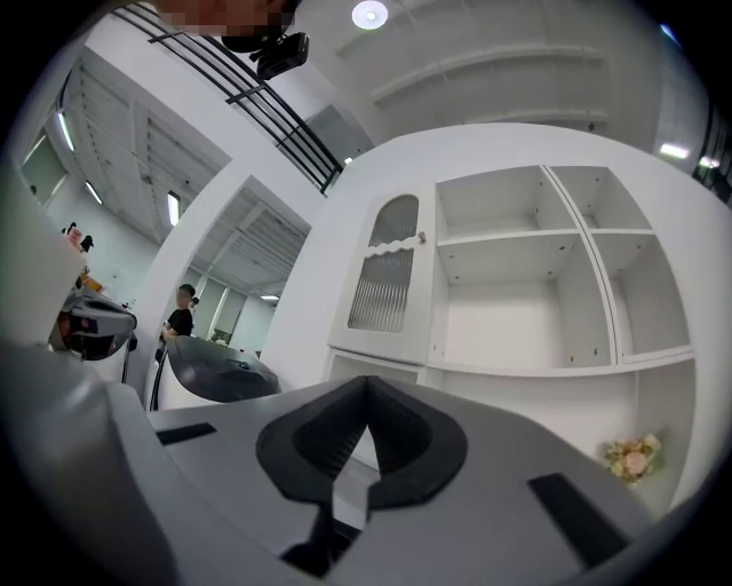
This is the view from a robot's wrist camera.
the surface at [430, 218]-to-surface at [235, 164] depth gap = 0.526 meters
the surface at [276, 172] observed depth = 1.332 meters
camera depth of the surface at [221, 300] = 5.137 meters
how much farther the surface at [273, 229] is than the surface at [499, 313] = 1.722 meters
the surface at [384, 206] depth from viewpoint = 0.661 meters
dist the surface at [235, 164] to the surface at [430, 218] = 1.603 meters
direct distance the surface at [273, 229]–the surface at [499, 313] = 2.647 meters
